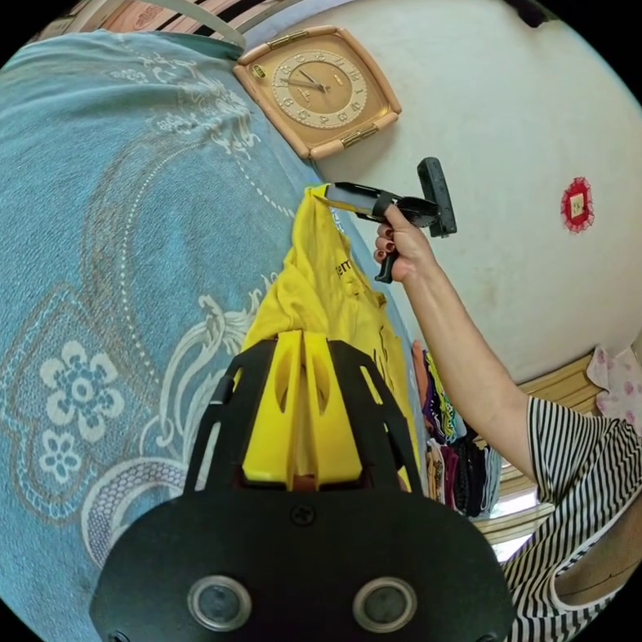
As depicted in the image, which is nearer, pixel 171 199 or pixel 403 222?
pixel 171 199

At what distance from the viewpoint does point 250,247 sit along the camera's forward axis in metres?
0.257

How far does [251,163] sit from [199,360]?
0.358 m

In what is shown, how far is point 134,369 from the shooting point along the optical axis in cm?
10.4

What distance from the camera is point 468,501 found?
979 mm

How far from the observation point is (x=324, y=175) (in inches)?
33.20

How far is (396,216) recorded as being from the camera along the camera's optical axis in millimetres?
285

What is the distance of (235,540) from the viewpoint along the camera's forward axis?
3.5cm

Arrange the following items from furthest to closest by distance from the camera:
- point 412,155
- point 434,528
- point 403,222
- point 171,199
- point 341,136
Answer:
point 412,155, point 341,136, point 403,222, point 171,199, point 434,528

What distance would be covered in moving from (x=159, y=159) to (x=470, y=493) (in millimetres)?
1853

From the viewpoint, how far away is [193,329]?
0.155m

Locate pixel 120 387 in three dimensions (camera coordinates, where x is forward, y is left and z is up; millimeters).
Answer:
(93, 110, -34)

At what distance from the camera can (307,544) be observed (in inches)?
1.44

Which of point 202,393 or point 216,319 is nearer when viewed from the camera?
point 202,393

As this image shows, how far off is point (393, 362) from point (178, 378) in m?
0.660

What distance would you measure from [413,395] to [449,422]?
43.5cm

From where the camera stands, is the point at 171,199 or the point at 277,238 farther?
the point at 277,238

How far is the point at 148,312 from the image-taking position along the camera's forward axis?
125 mm

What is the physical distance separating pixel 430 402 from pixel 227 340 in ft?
4.070

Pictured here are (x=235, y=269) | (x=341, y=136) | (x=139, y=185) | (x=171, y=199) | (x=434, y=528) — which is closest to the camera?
(x=434, y=528)

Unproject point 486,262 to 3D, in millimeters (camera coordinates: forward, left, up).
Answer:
(1031, -875, 322)

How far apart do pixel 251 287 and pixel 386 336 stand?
564 mm

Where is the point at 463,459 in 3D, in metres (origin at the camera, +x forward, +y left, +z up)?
(1.190, -0.970, -0.885)
